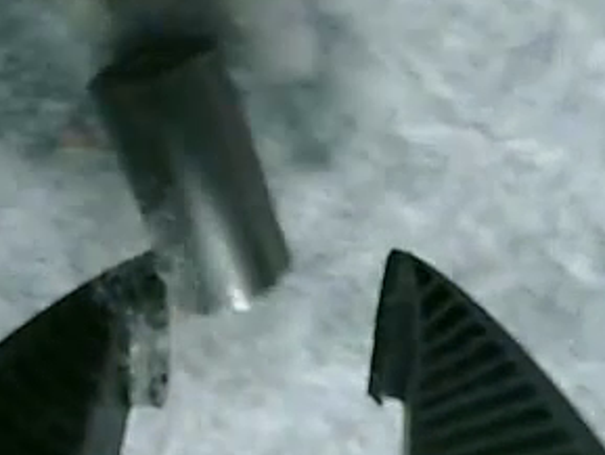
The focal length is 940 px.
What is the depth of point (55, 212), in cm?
13.4
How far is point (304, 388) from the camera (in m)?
0.149
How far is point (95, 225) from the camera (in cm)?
13.6
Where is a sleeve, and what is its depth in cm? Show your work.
Position in the image: (195, 170)
Endpoints: (142, 42), (249, 302)
Apparent size = sqrt((249 - 142)**2 + (302 - 42)**2) = 281 px
Real size ~ 3.8 cm
Depth = focal length * real size / apparent size = 940 * 3.8 / 281 = 12.7 cm
